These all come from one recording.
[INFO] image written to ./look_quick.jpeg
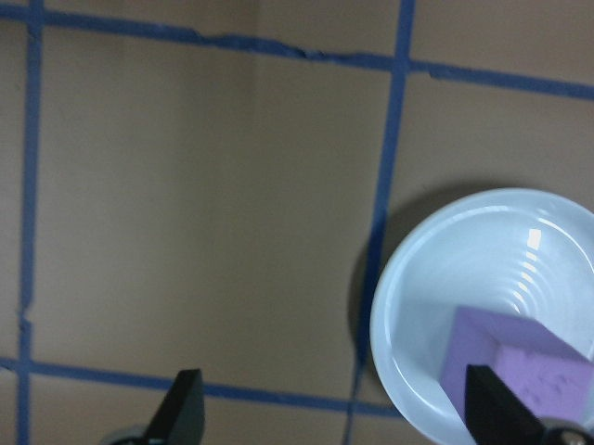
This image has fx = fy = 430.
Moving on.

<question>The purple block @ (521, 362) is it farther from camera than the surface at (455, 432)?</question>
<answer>No.</answer>
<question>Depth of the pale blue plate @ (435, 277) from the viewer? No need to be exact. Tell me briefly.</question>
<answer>About 33 cm.</answer>
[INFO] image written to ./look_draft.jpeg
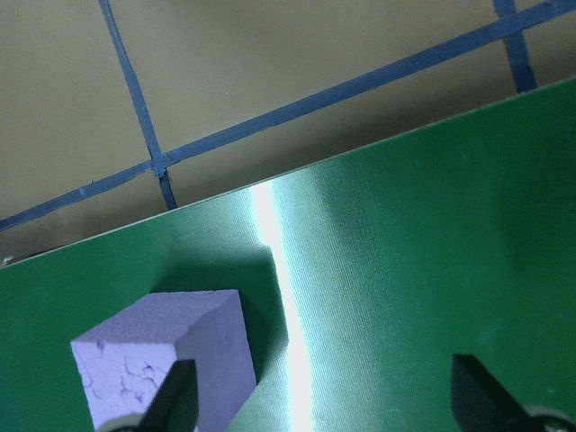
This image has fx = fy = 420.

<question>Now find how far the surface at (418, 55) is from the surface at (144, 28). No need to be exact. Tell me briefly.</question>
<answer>About 19 cm apart.</answer>
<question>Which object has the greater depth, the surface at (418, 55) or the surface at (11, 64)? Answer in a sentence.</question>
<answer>I think the surface at (11, 64).</answer>
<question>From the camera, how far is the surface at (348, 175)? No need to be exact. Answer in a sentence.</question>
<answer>That's 19 cm.</answer>
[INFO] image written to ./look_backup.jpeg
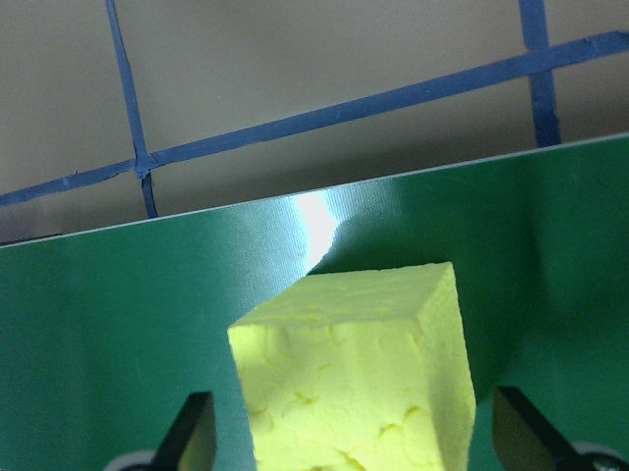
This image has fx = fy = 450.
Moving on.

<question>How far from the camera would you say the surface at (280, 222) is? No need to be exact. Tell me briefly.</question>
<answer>19 cm, roughly.</answer>
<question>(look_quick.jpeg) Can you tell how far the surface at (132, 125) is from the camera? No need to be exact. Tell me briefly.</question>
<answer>Roughly 32 cm.</answer>
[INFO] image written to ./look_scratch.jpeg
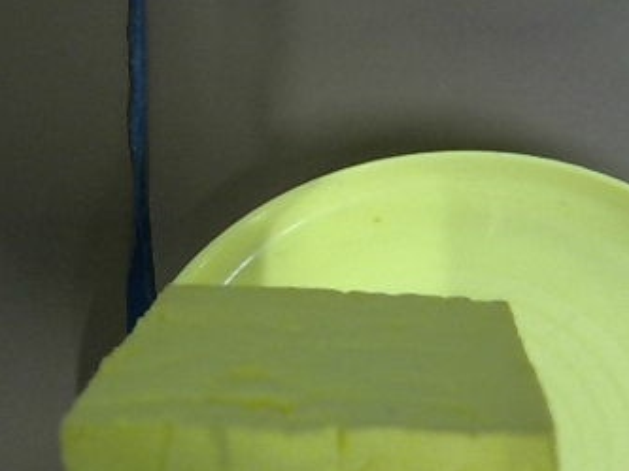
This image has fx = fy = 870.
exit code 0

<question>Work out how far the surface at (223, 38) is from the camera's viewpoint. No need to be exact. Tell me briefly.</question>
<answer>Maybe 24 cm.</answer>
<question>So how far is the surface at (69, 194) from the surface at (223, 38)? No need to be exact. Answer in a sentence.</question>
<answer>My estimate is 7 cm.</answer>
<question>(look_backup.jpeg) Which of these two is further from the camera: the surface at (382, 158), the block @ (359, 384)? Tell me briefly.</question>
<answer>the surface at (382, 158)</answer>
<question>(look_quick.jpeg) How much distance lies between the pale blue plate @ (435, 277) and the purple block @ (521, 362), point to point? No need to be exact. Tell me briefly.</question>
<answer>approx 8 cm</answer>
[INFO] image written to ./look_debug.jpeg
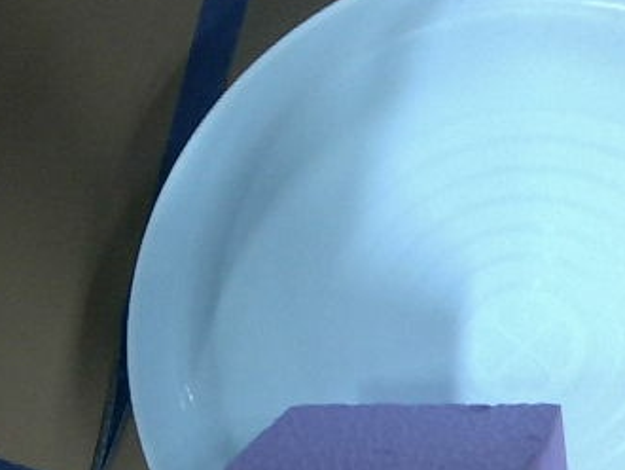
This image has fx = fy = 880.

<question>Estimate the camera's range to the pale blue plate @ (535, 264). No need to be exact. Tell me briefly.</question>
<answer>Roughly 23 cm from the viewpoint.</answer>
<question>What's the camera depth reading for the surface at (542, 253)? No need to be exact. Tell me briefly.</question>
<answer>Approximately 23 cm.</answer>
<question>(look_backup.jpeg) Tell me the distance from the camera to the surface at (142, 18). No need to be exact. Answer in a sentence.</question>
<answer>That's 29 cm.</answer>
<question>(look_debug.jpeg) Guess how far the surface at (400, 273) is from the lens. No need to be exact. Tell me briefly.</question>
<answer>Somewhere near 23 cm.</answer>
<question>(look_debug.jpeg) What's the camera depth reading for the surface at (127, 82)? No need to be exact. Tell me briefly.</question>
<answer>Approximately 23 cm.</answer>
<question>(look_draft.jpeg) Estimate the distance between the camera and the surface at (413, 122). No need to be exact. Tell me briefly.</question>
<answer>25 cm from the camera.</answer>
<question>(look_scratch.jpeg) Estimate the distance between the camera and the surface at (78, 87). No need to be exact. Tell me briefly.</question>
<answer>25 cm or so.</answer>
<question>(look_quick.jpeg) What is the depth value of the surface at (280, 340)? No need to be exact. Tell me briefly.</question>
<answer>34 cm.</answer>
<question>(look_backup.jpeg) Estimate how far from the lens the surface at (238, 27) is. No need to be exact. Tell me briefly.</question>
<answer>Estimated at 26 cm.</answer>
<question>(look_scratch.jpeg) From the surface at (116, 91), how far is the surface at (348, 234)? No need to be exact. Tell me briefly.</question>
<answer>roughly 8 cm</answer>
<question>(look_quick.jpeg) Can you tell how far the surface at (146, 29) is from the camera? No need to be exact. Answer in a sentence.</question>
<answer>It's about 31 cm away.</answer>
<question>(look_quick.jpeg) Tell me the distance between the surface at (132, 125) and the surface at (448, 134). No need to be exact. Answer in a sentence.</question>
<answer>It's about 24 cm.</answer>
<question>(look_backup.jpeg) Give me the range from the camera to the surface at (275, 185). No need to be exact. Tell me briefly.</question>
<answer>Estimated at 27 cm.</answer>
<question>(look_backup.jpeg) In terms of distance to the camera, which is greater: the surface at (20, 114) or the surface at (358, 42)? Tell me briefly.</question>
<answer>the surface at (20, 114)</answer>
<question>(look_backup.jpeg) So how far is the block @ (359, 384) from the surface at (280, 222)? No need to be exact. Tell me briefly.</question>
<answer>Looks like 9 cm.</answer>
